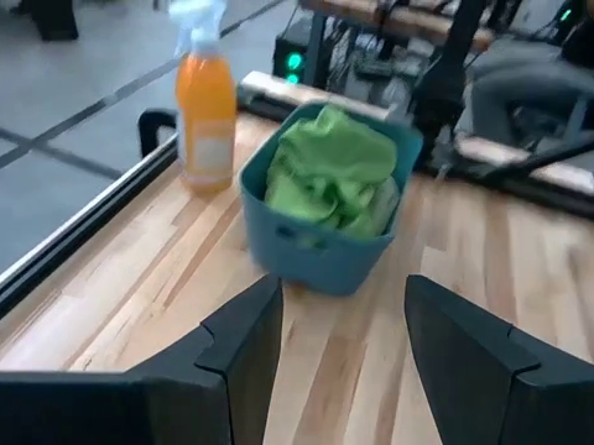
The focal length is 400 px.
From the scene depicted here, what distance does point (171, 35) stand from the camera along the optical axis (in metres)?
3.36

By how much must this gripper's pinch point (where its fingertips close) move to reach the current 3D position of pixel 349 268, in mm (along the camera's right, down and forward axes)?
(44, 31, 328)

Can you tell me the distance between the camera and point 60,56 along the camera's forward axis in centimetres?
280.3

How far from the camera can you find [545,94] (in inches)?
74.21

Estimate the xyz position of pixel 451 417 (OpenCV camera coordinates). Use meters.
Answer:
(0.031, 0.039, 0.079)

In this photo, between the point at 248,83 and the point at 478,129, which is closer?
the point at 248,83

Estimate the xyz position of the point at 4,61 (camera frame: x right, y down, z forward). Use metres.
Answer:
(-1.875, -1.036, 2.627)

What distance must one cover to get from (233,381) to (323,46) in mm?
2031

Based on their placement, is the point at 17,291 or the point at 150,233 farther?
the point at 150,233

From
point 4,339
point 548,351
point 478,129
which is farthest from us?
point 478,129

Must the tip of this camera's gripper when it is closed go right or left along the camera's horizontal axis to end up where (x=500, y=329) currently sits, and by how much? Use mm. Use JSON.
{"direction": "right", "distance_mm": 24}

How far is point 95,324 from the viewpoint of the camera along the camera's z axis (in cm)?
42.6

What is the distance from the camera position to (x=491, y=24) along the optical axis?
5.347 ft

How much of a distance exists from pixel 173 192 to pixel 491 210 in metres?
0.52

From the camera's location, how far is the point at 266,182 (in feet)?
1.68

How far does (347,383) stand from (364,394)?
2.1 cm

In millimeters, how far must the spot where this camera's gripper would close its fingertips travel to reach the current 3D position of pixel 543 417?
60

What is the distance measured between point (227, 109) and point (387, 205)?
0.24m

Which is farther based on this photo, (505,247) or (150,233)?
(505,247)

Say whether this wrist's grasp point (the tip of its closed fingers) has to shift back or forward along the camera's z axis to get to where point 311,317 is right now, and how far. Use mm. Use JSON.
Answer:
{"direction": "forward", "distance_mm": 360}

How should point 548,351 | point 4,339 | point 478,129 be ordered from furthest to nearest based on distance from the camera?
point 478,129 > point 4,339 > point 548,351

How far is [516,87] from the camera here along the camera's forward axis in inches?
77.43

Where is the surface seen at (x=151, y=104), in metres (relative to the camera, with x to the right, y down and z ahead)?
(-0.889, -0.725, 2.492)

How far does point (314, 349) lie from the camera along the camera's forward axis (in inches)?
17.29

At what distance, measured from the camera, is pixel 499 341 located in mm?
68

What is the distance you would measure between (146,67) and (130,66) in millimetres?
107

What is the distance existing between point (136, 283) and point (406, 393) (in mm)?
325
